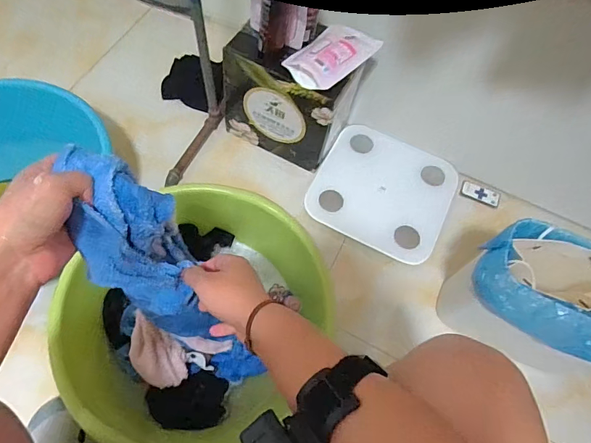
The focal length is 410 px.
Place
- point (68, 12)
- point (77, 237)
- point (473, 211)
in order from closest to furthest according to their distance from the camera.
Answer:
point (77, 237) < point (473, 211) < point (68, 12)

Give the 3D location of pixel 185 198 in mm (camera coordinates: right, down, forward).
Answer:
(-215, -45, 788)

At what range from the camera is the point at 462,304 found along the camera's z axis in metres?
0.86

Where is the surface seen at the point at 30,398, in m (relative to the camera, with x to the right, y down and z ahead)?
(-0.457, 0.305, 0.674)

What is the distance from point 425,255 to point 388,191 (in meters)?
0.17

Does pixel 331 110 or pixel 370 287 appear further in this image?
pixel 370 287

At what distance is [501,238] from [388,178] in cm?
35.1

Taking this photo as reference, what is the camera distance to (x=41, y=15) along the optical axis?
112.2cm

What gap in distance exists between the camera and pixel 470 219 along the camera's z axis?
3.191 feet

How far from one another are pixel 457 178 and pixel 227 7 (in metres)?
0.70

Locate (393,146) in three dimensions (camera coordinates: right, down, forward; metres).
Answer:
(0.232, -0.181, 1.017)

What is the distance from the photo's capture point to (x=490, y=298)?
0.66 metres

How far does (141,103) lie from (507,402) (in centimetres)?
97.0

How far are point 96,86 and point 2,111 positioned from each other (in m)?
0.28

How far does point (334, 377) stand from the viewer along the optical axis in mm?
290

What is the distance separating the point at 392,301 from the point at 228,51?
602 mm

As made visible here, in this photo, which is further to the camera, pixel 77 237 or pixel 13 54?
pixel 13 54

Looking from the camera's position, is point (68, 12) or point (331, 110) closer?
point (331, 110)

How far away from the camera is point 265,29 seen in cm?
72.8

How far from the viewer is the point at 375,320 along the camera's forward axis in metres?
0.87

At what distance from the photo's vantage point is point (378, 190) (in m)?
0.96

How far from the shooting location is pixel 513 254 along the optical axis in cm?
65.4

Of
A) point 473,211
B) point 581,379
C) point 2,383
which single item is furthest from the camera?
point 473,211
